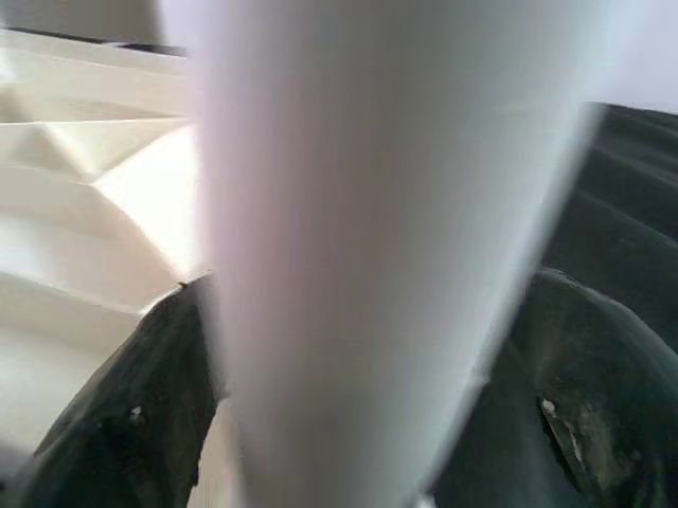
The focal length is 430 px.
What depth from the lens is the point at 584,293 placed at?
6.8cm

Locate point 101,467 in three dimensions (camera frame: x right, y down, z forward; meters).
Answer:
(-0.031, 0.029, 0.056)

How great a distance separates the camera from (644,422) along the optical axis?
0.06 m

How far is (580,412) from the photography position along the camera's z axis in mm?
70

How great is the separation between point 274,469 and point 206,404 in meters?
0.02

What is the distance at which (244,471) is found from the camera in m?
0.07

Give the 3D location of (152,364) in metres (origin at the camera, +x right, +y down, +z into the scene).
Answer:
(-0.028, 0.018, 0.064)

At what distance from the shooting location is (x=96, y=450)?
0.06 metres

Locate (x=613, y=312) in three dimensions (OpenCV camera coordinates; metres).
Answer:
(0.041, 0.010, 0.064)

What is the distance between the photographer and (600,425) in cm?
6.7

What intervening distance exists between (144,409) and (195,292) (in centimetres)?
2.0

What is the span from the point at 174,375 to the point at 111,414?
1.2 cm

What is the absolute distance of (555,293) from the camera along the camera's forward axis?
0.07 meters

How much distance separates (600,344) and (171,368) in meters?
0.07

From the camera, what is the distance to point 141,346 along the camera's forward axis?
2.52 inches

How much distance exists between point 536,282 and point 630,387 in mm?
21

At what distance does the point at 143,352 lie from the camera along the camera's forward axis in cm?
6.3
